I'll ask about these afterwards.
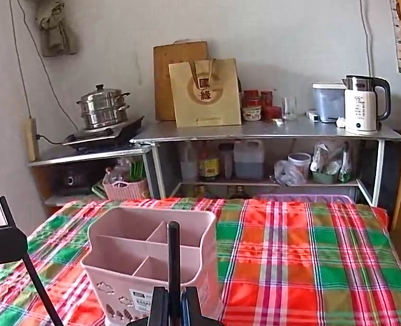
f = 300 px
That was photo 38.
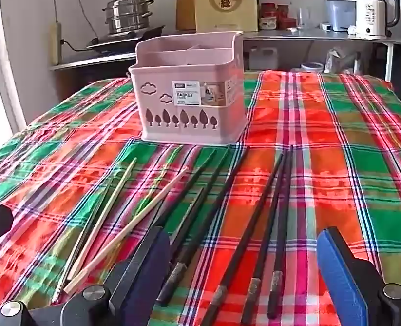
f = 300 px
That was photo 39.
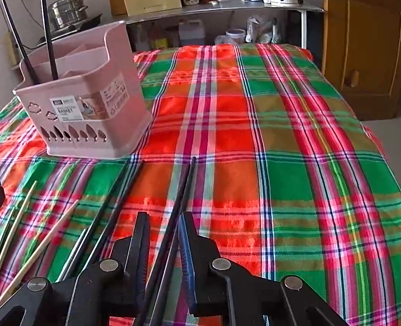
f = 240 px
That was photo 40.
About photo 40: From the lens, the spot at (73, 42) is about 10 inches away.
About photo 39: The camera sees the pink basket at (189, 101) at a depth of 15 inches.
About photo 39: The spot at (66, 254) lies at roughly 10 inches from the camera.
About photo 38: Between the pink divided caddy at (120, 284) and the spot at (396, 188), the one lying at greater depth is the spot at (396, 188).
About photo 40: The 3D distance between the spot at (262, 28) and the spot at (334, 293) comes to 57 inches.
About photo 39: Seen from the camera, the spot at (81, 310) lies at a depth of 3 inches.
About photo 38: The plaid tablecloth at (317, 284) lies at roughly 15 inches from the camera.
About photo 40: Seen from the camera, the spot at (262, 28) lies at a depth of 48 inches.
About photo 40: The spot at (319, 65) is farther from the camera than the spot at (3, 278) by 39 inches.
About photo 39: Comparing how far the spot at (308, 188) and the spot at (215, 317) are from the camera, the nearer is the spot at (215, 317).
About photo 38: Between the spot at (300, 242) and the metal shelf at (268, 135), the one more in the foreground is the spot at (300, 242).
